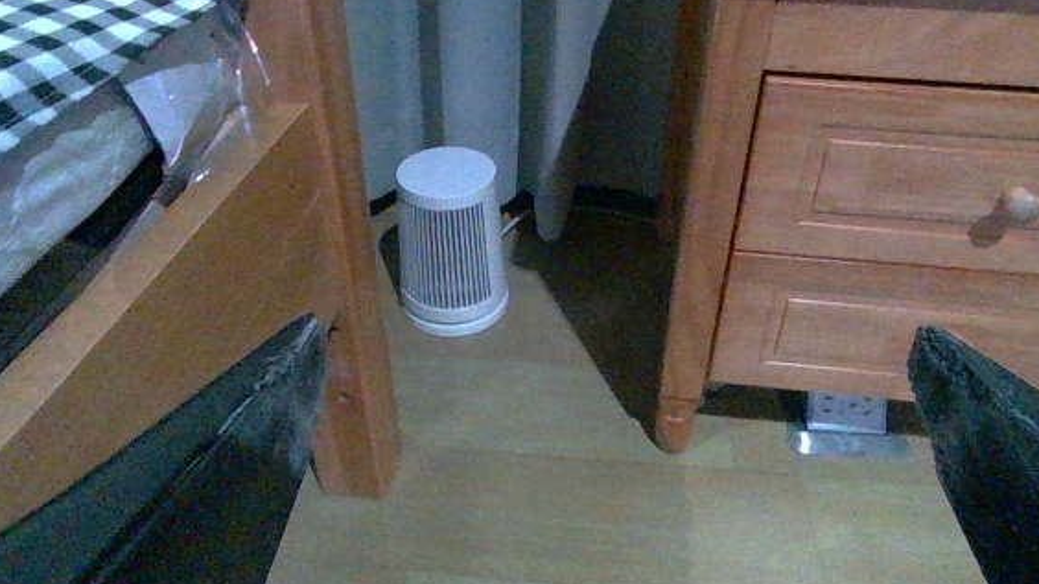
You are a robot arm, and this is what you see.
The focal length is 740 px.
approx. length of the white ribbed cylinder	22.6 cm
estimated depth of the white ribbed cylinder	81.8 cm
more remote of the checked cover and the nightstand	the nightstand
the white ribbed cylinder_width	11.6 cm
